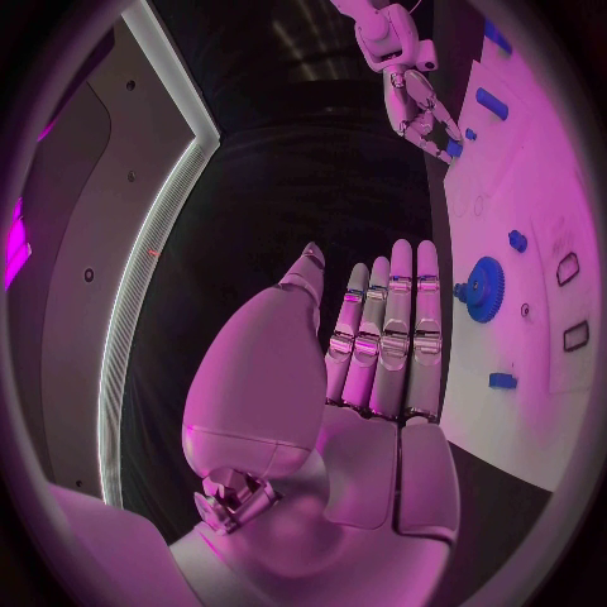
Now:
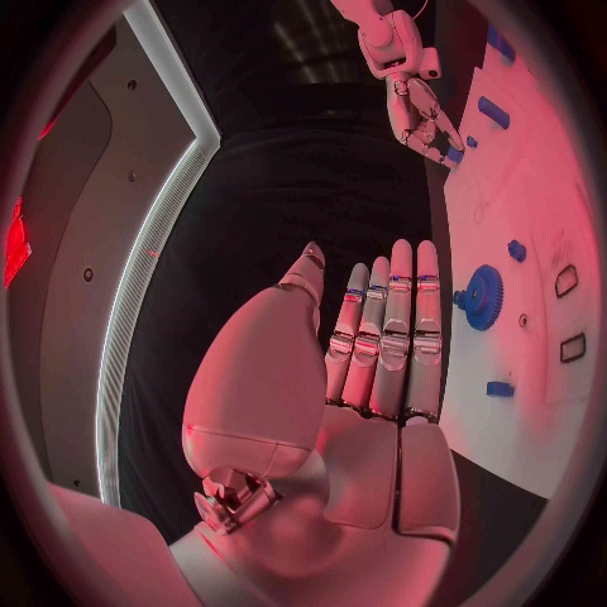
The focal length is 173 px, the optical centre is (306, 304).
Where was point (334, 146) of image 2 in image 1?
[333, 143]
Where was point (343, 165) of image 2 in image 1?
[342, 161]
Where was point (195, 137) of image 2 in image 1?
[194, 136]
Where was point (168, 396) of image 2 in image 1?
[169, 395]
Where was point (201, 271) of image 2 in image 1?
[201, 269]
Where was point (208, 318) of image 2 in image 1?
[208, 316]
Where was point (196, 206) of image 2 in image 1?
[196, 205]
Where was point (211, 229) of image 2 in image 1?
[211, 228]
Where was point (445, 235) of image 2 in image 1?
[445, 229]
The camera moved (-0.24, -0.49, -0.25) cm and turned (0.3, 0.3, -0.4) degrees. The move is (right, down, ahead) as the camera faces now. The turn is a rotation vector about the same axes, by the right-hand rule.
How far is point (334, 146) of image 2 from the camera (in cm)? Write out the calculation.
Match in image 1: (333, 143)
Lens distortion: small
Without the rotation = (333, 143) rotated by (-0.3, -0.3, 0.4) degrees = (333, 145)
Disparity in x = 333 - 334 = -1 px, too small to triangulate
Depth by eye ≈ 76.4 cm
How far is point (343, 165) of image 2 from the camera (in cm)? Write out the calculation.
Match in image 1: (342, 161)
Lens distortion: too large to triangulate
Depth by eye ≈ 71.8 cm
